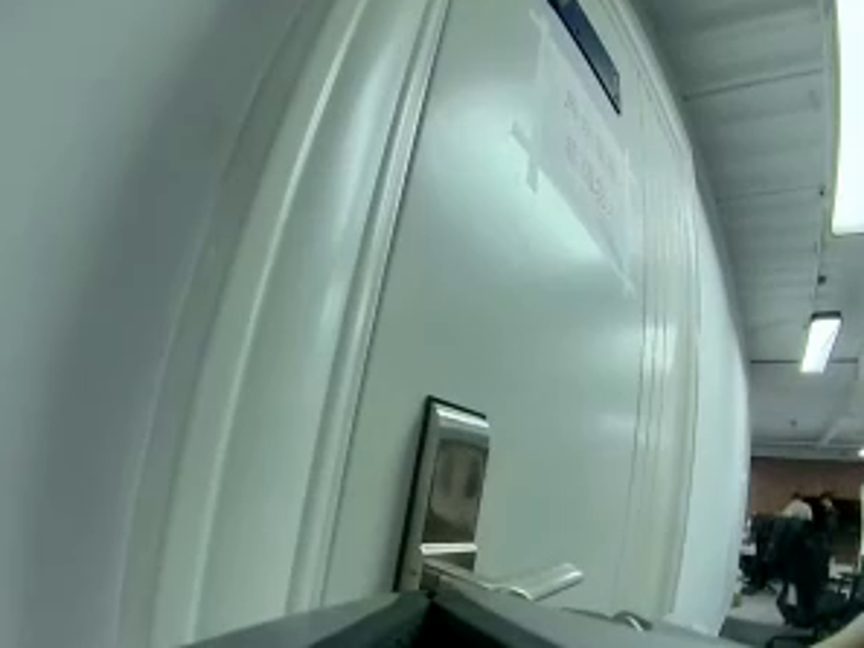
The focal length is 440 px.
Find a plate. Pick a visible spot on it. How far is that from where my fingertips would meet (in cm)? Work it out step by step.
Where the fingertips would meet: at (437, 563), depth ≈ 11.0 cm
Plate: at (458, 489), depth ≈ 30.9 cm
Ahead = object depth - fingertip depth = 30.9 - 11.0 = 19.9 cm
Right of the fingertips ≈ 2.9 cm
Down from the fingertips ≈ 3.9 cm
Total distance = sqrt(ahead^2 + right^2 + down^2) = sqrt(19.9^2 + 2.9^2 + 3.9^2) = 20.5 cm
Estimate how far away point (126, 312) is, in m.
0.16
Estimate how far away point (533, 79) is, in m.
0.43
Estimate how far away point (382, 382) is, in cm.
27.3
